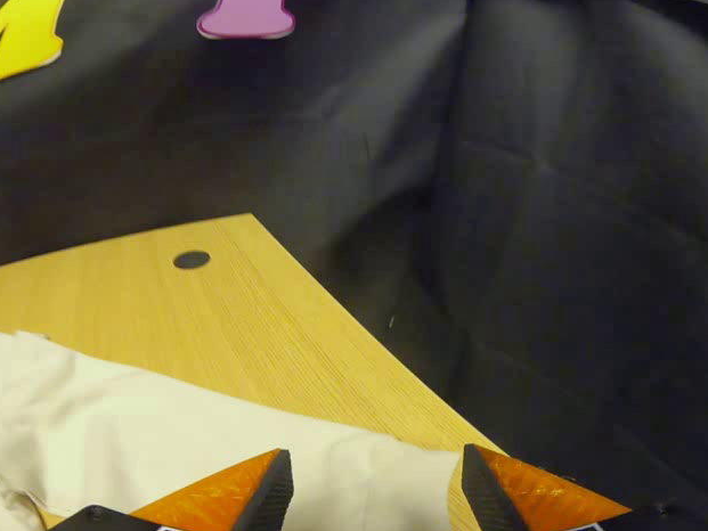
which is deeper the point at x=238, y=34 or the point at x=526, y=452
The point at x=526, y=452.
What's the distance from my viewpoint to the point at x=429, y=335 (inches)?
29.5 inches.
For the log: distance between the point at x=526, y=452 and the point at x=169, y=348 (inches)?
25.1 inches.
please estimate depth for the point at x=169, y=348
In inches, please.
12.2 inches.
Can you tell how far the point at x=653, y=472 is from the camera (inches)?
13.2 inches.
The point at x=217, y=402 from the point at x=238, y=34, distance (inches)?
22.7 inches.
